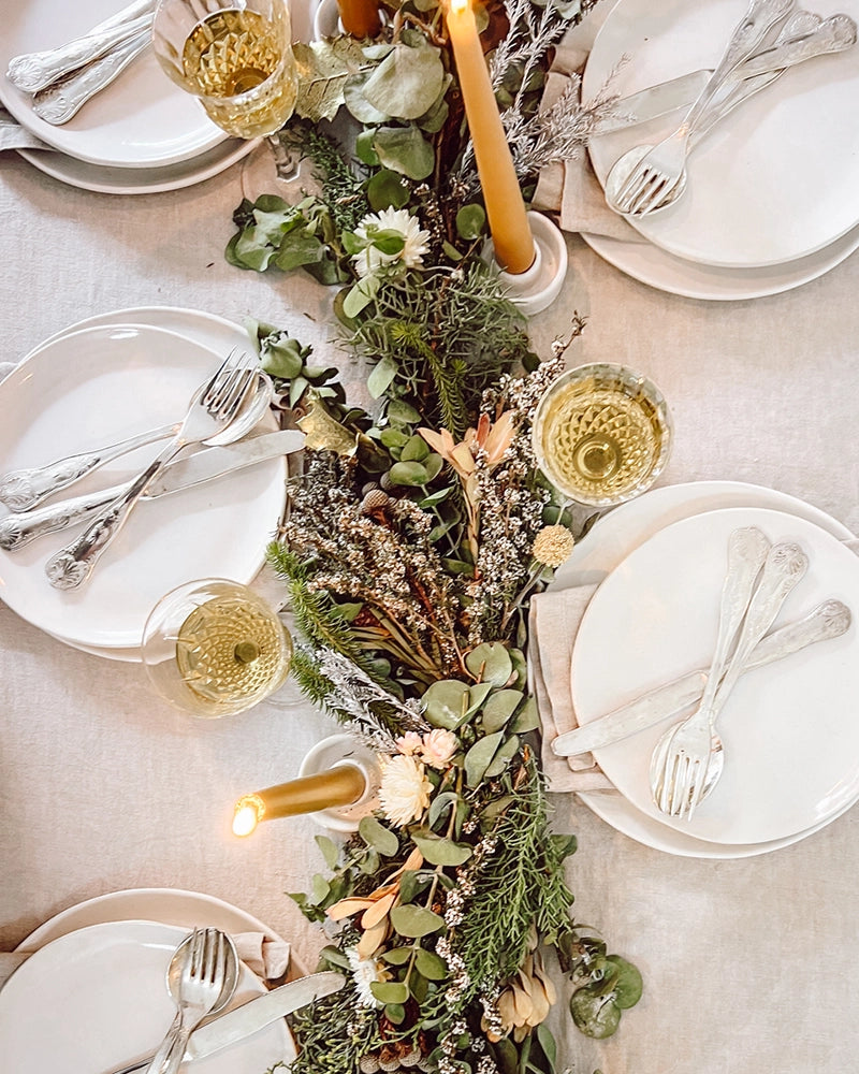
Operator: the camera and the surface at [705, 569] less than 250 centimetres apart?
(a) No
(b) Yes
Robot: (b) Yes
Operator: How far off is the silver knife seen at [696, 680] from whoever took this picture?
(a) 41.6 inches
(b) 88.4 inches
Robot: (a) 41.6 inches
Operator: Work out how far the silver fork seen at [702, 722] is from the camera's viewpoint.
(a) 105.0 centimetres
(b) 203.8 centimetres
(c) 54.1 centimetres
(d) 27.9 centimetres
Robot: (a) 105.0 centimetres
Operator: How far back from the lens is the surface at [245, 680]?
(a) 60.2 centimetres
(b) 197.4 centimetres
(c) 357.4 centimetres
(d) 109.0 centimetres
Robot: (d) 109.0 centimetres
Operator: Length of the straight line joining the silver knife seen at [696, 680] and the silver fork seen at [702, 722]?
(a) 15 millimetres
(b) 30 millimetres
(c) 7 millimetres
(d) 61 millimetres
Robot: (b) 30 millimetres
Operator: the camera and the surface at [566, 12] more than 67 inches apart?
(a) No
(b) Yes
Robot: (a) No
